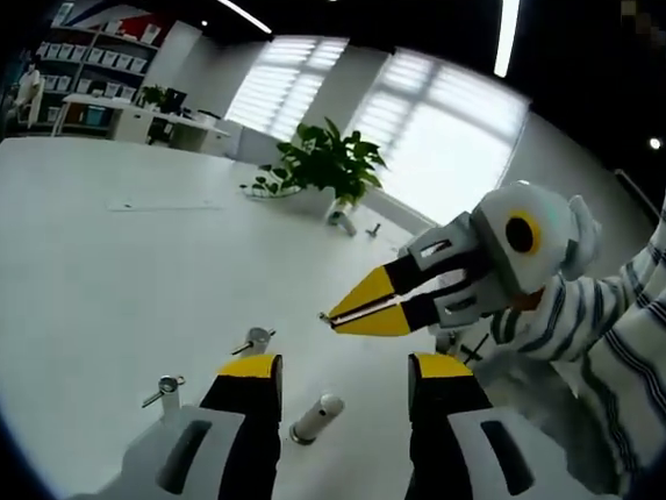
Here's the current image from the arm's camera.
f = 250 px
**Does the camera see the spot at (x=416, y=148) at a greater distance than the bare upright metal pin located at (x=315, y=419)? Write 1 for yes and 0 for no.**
1

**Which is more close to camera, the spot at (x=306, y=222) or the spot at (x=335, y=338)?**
spot at (x=335, y=338)

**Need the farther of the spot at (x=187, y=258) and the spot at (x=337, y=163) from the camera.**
spot at (x=337, y=163)

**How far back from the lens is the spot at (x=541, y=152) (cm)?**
170.7

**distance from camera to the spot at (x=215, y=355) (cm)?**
21.7

